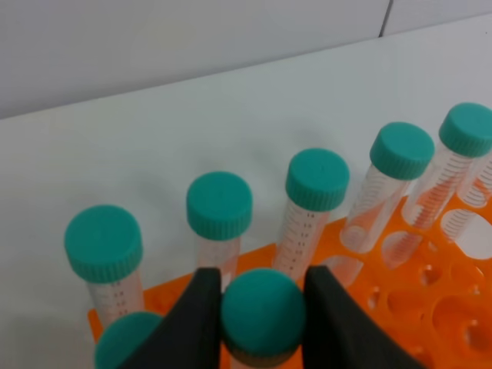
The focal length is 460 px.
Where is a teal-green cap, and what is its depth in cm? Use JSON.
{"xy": [103, 238], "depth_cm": 13.3}
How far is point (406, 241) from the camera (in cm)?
23.4
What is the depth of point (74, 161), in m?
0.31
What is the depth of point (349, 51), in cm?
43.2
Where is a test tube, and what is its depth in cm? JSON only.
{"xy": [317, 182], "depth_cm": 15.3}
